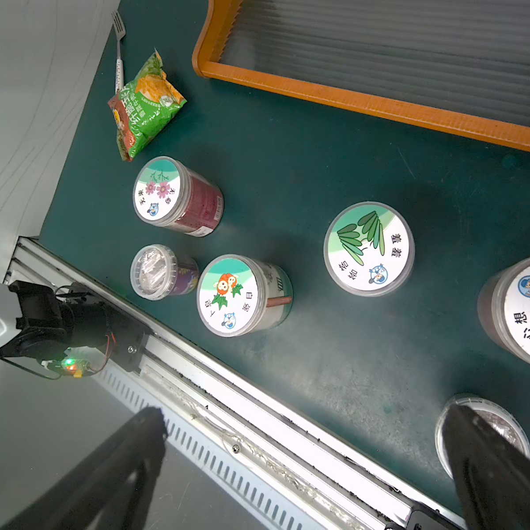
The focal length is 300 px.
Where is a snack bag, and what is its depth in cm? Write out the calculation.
Location: (146, 104)
Edges: (122, 89), (163, 127)
Apparent span = √((163 - 122)² + (127 - 89)²) = 56 px
Real span ≈ 9.7 cm
Depth = focal length · real span / apparent span = 300 · 9.7 / 56 = 52.0 cm
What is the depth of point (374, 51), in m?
0.39
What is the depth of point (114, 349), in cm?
46.7
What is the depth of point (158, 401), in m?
0.44
